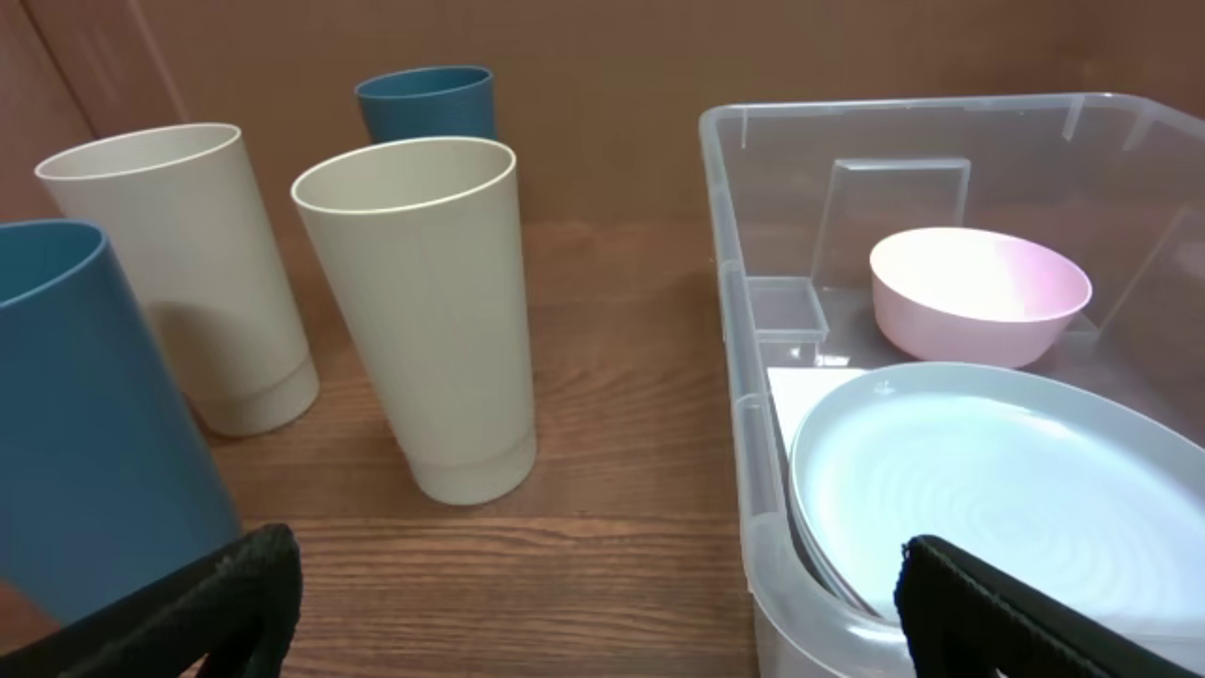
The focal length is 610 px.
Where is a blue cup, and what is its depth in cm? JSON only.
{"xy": [424, 102], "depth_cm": 36.8}
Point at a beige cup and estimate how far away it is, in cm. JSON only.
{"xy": [403, 219], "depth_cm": 21.5}
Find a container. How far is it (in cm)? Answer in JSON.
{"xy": [1064, 170], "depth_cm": 40.8}
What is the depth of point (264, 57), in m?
0.540
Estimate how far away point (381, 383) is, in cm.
27.3
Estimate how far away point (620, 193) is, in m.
0.598
